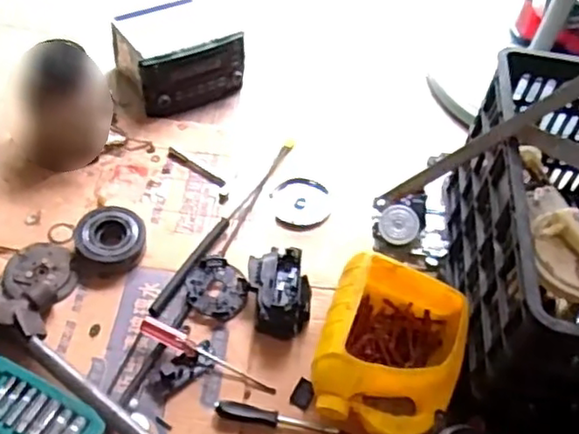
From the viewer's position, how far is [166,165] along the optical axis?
45.32 inches

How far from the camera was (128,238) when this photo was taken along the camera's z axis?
1003 millimetres

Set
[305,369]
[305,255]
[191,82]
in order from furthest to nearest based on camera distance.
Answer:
1. [191,82]
2. [305,255]
3. [305,369]

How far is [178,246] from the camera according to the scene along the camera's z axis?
1031mm

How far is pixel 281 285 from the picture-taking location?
3.031ft

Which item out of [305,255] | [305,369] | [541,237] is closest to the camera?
[541,237]

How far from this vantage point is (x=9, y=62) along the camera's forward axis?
51.77 inches

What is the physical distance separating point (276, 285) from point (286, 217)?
19.0 cm

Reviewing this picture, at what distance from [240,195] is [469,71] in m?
0.62

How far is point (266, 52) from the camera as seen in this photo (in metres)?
1.38

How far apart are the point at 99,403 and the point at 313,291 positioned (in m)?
0.34

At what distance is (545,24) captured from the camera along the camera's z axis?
132.1 centimetres

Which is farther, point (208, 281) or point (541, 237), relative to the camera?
point (208, 281)

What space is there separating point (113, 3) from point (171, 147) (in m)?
0.55

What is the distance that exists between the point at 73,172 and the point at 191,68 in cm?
29.6

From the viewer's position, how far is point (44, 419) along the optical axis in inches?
31.38

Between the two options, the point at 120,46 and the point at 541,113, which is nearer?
the point at 541,113

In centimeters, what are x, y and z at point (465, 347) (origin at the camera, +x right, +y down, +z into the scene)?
(23.0, 17.2, 87.3)

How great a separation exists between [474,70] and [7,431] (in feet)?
3.72

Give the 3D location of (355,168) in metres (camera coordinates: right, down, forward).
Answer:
(0.116, -0.084, 1.159)

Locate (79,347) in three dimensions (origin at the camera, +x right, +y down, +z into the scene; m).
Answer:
(-0.290, 0.181, 0.896)

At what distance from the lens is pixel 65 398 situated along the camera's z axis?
0.81 metres

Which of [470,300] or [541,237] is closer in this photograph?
[541,237]
